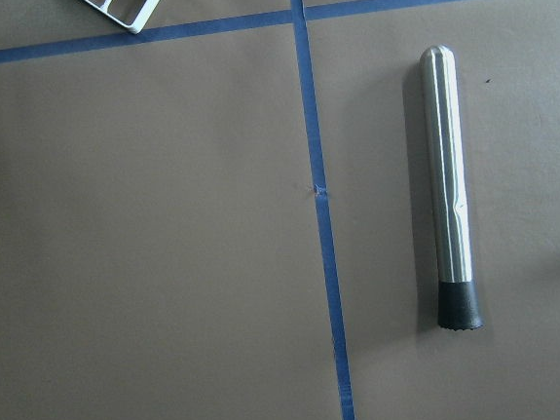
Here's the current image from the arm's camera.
Question: dist the spot at pixel <261, 24> to the spot at pixel <231, 32>? Use cm. Number only.
Answer: 2.4

Question: Please report the distance between the lens and the spot at pixel <301, 91>. Use cm. Number only.
Answer: 34.6

Question: Estimate depth: the spot at pixel <261, 24>. Use cm. Number only.
Answer: 34.4

